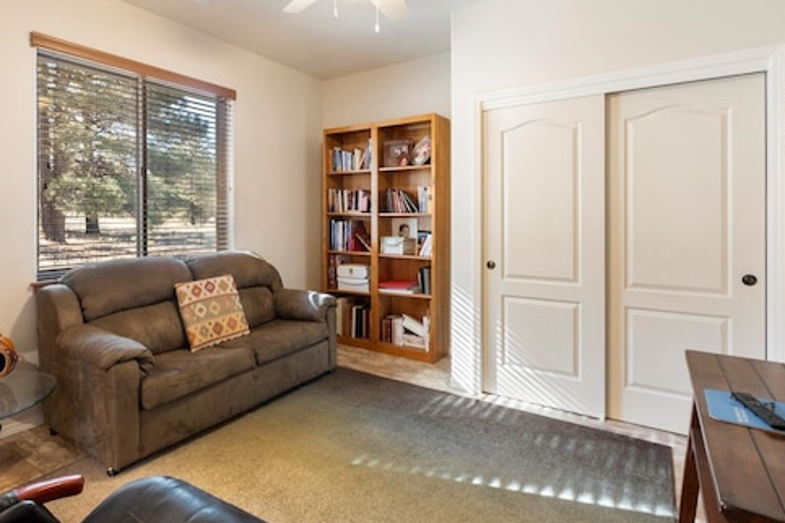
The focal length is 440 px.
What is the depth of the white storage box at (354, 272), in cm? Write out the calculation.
Edge pixels: (337, 269), (368, 272)
Actual size ≈ 30.2 cm
Apparent size = sqrt((368 - 337)^2 + (272 - 269)^2) = 31 px
Distance = focal length * actual size / apparent size = 440 * 30.2 / 31 = 428.6 cm
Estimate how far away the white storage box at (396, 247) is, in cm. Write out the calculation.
Edge pixels: (379, 245), (417, 245)
Actual size ≈ 33.7 cm
Apparent size = 417 - 379 = 38 px
Distance = focal length * actual size / apparent size = 440 * 33.7 / 38 = 390.2 cm
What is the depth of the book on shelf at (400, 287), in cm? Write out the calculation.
Edge pixels: (378, 284), (418, 287)
Actual size ≈ 35.9 cm
Apparent size = sqrt((418 - 378)^2 + (287 - 284)^2) = 40 px
Distance = focal length * actual size / apparent size = 440 * 35.9 / 40 = 394.9 cm
